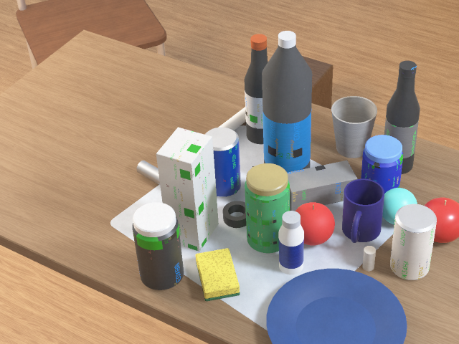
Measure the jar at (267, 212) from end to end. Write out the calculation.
Actual size ≈ 16.0 cm
Edges: (267, 163), (267, 252)
Apparent size = 252 - 163 = 89 px
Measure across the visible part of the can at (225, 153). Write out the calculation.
Actual size ≈ 13.1 cm
Edges: (220, 127), (233, 194)
Apparent size = sqrt((233 - 220)^2 + (194 - 127)^2) = 68 px
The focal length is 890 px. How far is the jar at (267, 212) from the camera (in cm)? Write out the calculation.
Distance from the camera = focal length * actual size / apparent size = 890 * 16.0 / 89 = 160.0 cm
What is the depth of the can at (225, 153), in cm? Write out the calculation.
Distance from the camera = focal length * actual size / apparent size = 890 * 13.1 / 68 = 171.5 cm
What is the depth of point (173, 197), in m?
1.50
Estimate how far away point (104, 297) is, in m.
2.73
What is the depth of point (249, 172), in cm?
148.8
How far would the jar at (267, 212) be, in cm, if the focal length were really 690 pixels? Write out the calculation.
Distance from the camera = focal length * actual size / apparent size = 690 * 16.0 / 89 = 124.0 cm
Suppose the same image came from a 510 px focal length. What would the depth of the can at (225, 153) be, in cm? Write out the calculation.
Distance from the camera = focal length * actual size / apparent size = 510 * 13.1 / 68 = 98.2 cm
